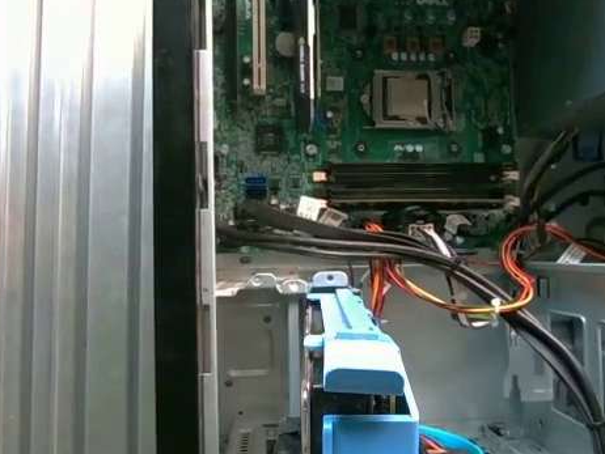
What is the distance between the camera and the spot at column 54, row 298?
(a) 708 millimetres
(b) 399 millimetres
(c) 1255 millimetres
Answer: b
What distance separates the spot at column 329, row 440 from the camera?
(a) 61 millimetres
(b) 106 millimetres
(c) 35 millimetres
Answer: b
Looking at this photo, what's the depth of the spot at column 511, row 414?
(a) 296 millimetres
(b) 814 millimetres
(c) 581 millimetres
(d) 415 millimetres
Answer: d
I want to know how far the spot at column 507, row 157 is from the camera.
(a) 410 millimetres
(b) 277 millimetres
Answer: a
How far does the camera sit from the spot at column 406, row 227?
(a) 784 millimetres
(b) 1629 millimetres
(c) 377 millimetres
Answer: c
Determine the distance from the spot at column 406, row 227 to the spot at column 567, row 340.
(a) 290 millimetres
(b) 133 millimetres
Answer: b
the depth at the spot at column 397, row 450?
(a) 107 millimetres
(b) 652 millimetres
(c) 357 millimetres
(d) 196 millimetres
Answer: a
